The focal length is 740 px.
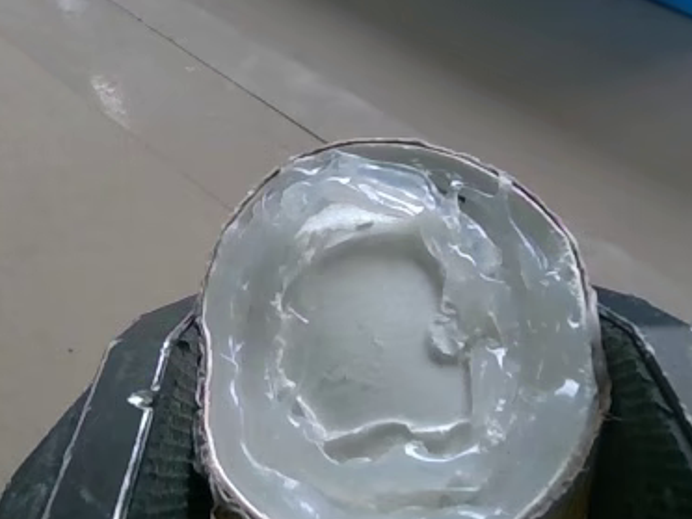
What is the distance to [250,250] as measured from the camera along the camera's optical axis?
93 millimetres

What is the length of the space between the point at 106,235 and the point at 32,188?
33mm

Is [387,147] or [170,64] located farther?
[170,64]

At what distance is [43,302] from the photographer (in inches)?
7.43

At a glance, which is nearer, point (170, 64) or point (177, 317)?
point (177, 317)

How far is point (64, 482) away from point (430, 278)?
4.7 centimetres

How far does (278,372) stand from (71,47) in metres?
0.22

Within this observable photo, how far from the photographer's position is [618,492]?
80mm

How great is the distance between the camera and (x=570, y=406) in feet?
0.26

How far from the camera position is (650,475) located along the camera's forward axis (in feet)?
0.24

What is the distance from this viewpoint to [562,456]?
0.07 m

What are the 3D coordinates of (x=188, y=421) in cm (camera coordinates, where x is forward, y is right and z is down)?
(8.2, -1.8, 1.8)

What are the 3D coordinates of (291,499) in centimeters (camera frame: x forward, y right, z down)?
(7.6, -0.6, 2.5)

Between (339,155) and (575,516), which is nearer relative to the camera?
(575,516)

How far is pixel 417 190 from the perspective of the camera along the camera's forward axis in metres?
0.10

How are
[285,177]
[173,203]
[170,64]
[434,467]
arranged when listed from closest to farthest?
[434,467], [285,177], [173,203], [170,64]

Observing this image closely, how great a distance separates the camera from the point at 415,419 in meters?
0.08

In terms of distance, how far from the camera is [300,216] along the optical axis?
0.10 m

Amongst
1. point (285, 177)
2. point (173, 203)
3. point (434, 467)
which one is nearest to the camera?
point (434, 467)

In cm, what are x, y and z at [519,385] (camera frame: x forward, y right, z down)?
(8.1, 1.9, 1.4)

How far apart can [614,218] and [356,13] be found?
121mm
